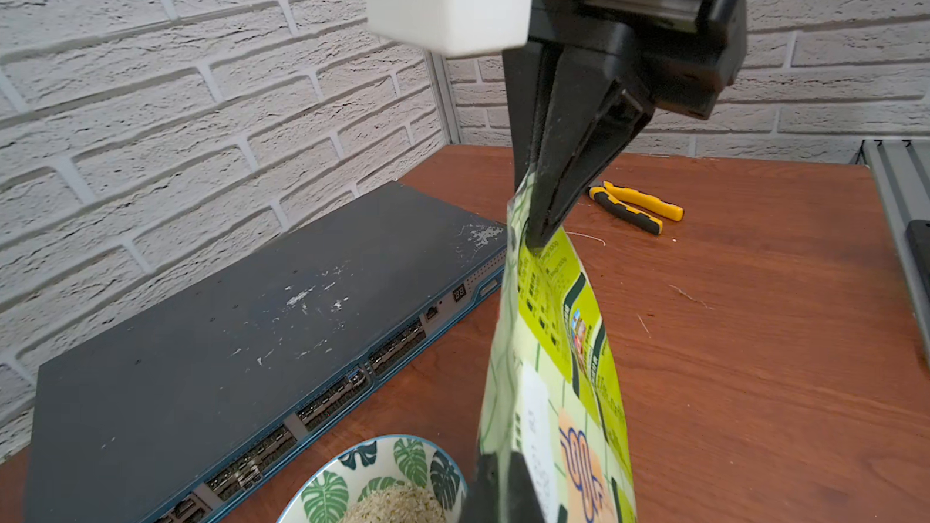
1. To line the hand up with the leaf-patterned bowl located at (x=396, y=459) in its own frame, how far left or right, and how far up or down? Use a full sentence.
In the gripper's frame, pointing the fingers straight at the leaf-patterned bowl located at (x=396, y=459) calls for a shift of 70 millimeters left and 147 millimeters down.
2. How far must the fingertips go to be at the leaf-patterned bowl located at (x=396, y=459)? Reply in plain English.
Straight-line range from the fingertips to the leaf-patterned bowl: 195 millimeters.
